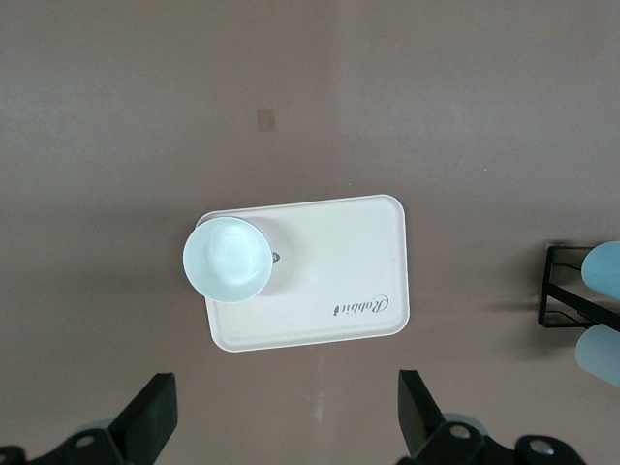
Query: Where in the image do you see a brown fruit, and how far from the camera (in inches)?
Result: not in the image
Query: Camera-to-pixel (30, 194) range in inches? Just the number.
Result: 21
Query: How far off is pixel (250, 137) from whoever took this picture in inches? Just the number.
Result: 21
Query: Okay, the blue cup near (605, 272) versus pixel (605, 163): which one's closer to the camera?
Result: blue cup near (605, 272)
